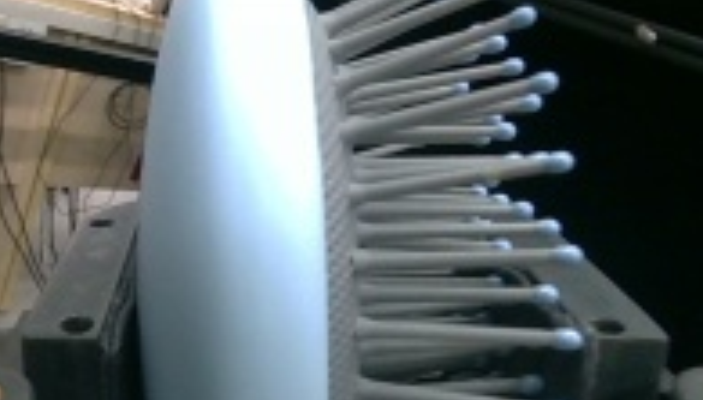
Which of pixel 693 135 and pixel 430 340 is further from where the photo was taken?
pixel 693 135

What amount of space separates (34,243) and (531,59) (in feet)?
3.631

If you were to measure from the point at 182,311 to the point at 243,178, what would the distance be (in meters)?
0.014

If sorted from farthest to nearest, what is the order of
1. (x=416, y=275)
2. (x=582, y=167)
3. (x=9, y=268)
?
(x=9, y=268), (x=582, y=167), (x=416, y=275)

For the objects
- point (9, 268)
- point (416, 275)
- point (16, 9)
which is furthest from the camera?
point (9, 268)

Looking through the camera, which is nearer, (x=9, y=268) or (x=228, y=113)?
(x=228, y=113)

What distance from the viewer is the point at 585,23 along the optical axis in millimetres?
1218

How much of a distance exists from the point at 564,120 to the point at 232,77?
4.084ft

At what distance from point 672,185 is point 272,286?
1184 mm

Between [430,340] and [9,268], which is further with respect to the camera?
[9,268]

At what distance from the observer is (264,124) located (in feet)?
0.246

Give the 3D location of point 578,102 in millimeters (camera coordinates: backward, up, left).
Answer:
(-1252, 146, -335)

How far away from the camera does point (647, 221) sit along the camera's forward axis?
1.192 m

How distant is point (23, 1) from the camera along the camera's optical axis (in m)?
1.391

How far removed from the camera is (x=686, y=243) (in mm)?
1157

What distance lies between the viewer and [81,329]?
79 mm

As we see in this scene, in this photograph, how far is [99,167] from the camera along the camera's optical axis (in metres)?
1.718

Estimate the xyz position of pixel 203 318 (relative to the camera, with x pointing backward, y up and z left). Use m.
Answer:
(-0.072, -0.011, 0.014)

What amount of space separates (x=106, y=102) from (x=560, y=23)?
3.067ft

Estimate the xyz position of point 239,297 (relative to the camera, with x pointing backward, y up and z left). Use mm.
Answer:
(-71, -9, 10)

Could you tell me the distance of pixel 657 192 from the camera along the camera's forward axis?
118.0 cm

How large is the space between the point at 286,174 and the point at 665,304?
1.198m

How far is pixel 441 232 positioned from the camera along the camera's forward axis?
0.095m
